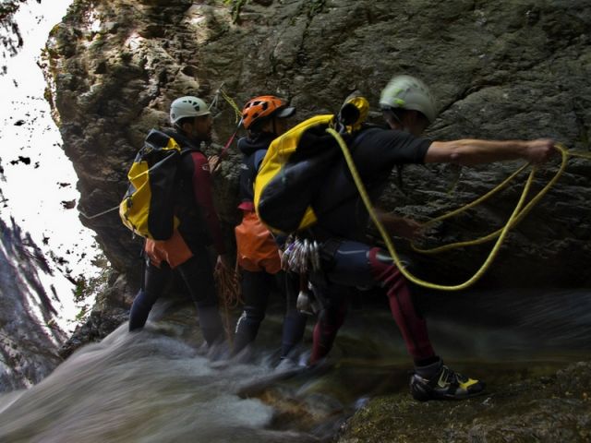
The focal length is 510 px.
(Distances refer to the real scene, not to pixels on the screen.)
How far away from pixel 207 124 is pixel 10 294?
9.53m

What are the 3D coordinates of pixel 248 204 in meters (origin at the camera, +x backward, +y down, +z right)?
(-4.75, -0.16, -0.44)

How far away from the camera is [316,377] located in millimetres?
4141

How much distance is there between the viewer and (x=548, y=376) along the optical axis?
123 inches

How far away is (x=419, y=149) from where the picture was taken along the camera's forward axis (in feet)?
9.14

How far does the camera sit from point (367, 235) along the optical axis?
5203 mm

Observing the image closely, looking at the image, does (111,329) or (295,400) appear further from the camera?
(111,329)

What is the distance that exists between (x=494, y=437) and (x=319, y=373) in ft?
6.26

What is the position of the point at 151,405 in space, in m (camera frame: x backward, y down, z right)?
(-4.27, 1.55, -1.21)

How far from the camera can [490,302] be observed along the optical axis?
4961mm

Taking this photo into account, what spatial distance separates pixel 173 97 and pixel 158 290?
2.40m

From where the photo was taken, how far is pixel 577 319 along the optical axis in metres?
4.23

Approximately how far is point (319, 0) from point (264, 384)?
3.99 meters

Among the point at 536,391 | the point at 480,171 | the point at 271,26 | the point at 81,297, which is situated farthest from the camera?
the point at 81,297

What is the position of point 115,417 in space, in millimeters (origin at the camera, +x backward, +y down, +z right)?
(-4230, 1634, -1496)

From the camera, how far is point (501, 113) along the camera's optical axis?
14.0 ft

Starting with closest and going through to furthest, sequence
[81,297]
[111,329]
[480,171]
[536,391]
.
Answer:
[536,391], [480,171], [111,329], [81,297]

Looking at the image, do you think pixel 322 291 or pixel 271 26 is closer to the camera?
pixel 322 291

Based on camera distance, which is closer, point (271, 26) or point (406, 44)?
point (406, 44)

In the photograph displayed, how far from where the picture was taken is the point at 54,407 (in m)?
5.10

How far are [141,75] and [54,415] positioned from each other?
411 centimetres

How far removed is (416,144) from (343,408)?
193 centimetres

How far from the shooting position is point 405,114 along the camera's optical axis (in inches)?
127
